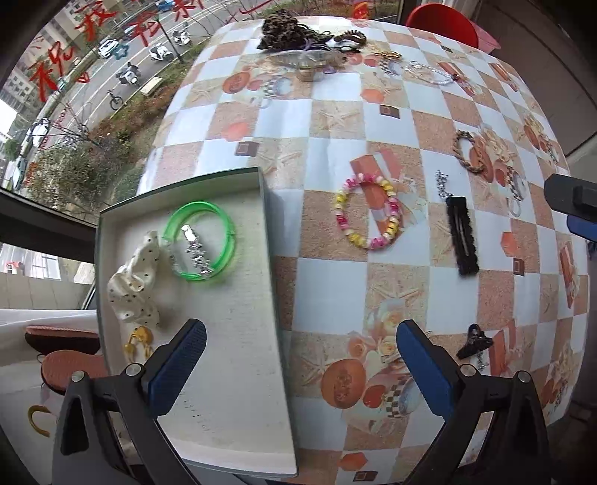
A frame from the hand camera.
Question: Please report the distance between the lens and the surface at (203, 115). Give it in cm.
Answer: That's 24.6 cm.

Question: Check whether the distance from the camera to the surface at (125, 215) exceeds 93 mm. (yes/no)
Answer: Yes

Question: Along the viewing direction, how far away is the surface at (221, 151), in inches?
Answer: Approximately 9.2 in.

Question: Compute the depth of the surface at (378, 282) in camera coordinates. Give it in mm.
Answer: It's 200 mm away.

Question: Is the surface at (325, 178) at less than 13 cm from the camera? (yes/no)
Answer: No

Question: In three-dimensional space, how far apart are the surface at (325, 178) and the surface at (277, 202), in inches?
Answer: I get 2.1 in.

